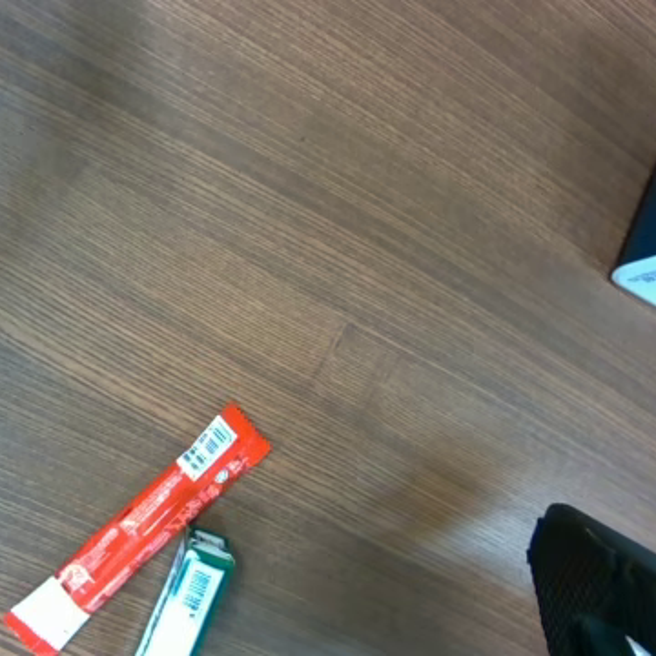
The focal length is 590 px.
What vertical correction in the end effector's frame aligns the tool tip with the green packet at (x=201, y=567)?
154 millimeters down
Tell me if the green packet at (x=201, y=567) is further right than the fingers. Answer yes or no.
no
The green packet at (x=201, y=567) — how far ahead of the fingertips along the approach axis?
around 132 millimeters
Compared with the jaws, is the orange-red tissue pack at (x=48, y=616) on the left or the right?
left
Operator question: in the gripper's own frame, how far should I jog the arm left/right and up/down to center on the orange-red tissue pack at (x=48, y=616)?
97 millimeters left and 189 millimeters down
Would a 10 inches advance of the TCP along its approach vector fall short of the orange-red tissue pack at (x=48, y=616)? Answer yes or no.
no
